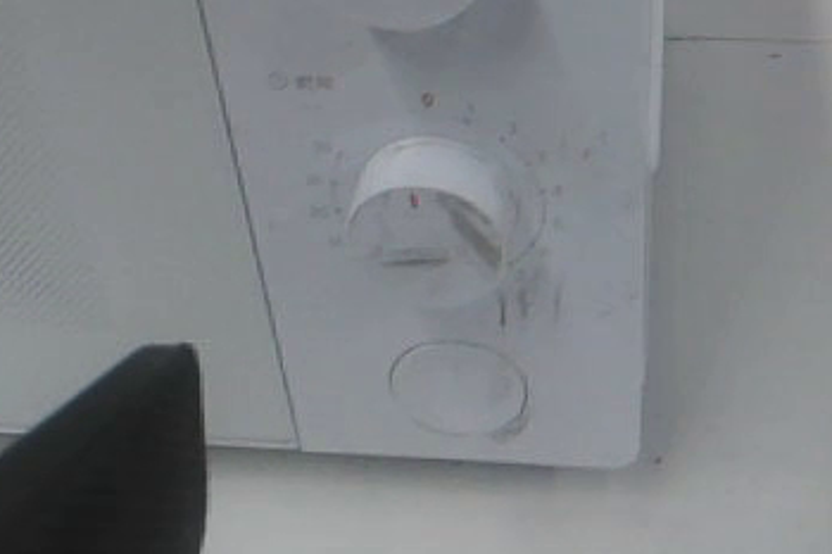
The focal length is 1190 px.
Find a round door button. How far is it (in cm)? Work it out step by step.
Location: (457, 391)
Opposite edges: (393, 389), (526, 389)
Apparent size = 526 - 393 = 133 px
Real size ~ 3.5 cm
Distance from the camera = focal length * real size / apparent size = 1190 * 3.5 / 133 = 31.3 cm
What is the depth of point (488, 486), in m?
0.343
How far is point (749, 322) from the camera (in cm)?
39.7
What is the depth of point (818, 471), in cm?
34.7
